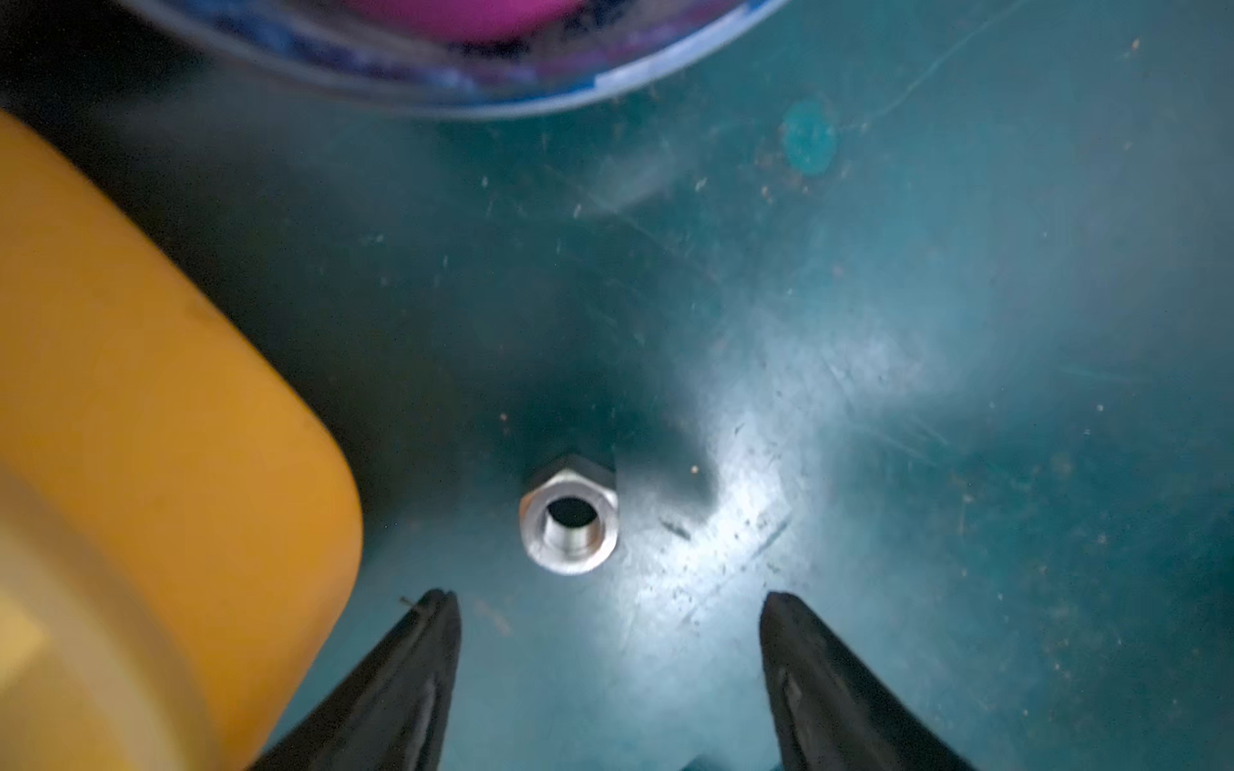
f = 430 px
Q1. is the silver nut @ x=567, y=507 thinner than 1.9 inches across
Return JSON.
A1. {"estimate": true}

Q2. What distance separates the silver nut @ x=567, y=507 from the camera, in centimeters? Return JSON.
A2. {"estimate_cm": 11.1}

